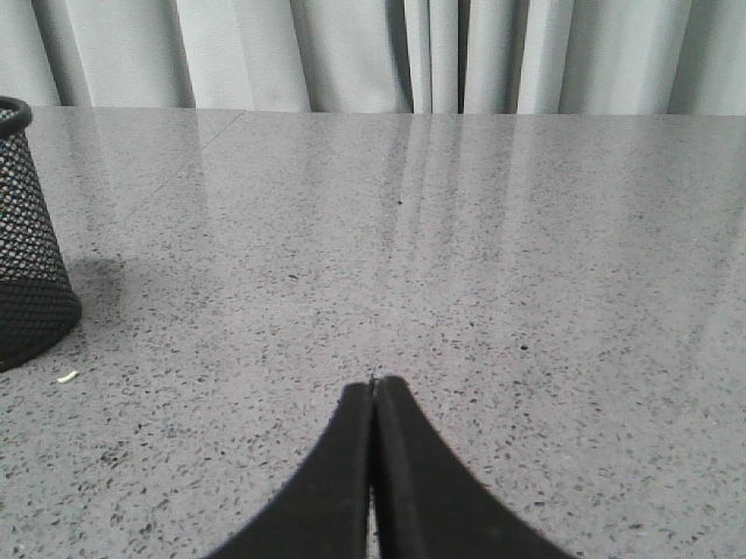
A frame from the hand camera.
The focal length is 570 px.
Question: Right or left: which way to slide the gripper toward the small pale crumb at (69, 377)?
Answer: left

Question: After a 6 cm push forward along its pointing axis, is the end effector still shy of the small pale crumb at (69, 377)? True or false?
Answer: True

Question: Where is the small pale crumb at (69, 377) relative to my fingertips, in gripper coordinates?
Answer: 12.5 cm left; 5.4 cm down; 10.8 cm forward

